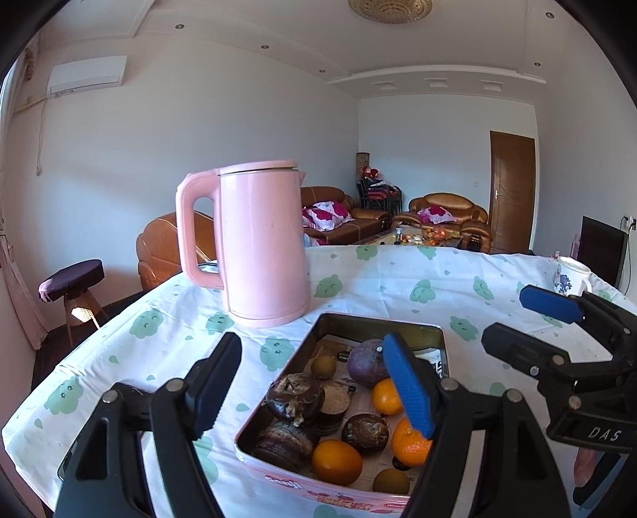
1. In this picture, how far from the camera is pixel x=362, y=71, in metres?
2.896
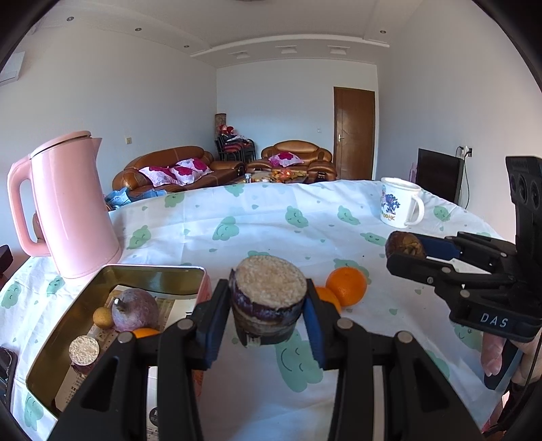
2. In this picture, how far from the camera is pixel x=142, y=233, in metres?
0.359
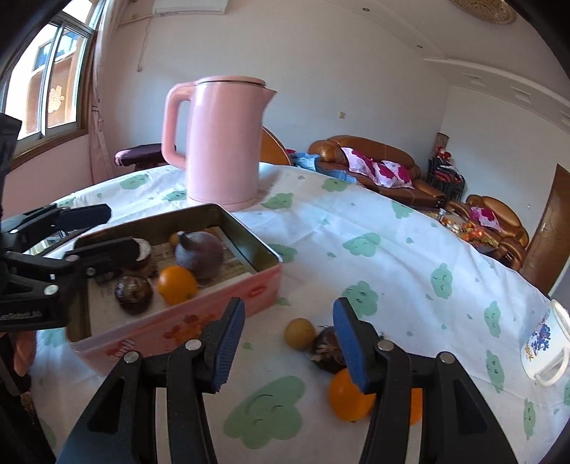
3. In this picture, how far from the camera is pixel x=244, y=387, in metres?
0.136
